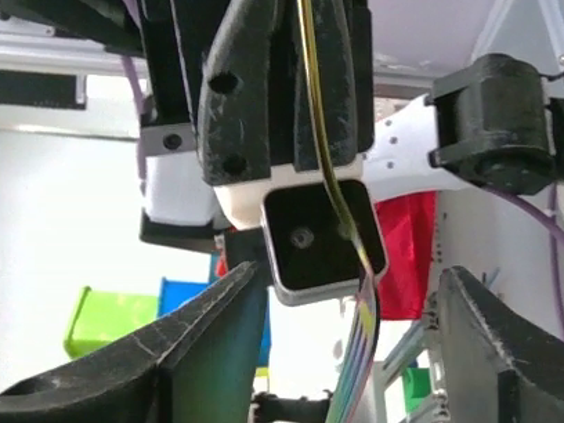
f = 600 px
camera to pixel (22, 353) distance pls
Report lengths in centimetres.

285.8 centimetres.

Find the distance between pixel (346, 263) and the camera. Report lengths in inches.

9.0 inches.

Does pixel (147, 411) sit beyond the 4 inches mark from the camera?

Nope.

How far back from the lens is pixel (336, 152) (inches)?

7.8 inches.

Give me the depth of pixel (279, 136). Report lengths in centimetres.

19.2 centimetres.

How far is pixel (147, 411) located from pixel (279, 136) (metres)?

0.128 metres.

